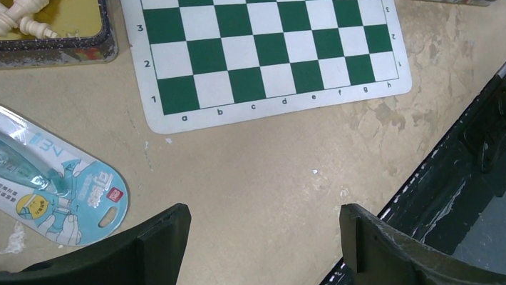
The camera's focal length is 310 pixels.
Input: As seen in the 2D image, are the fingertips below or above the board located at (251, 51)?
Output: Below
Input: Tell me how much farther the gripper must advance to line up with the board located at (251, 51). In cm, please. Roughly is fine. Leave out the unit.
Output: 24
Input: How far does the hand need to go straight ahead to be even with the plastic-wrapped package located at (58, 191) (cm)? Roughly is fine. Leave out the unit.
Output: 8
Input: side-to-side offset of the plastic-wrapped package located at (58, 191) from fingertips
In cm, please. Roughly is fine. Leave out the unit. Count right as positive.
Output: -20
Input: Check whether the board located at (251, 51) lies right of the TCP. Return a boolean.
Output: False
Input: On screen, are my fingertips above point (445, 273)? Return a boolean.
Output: True
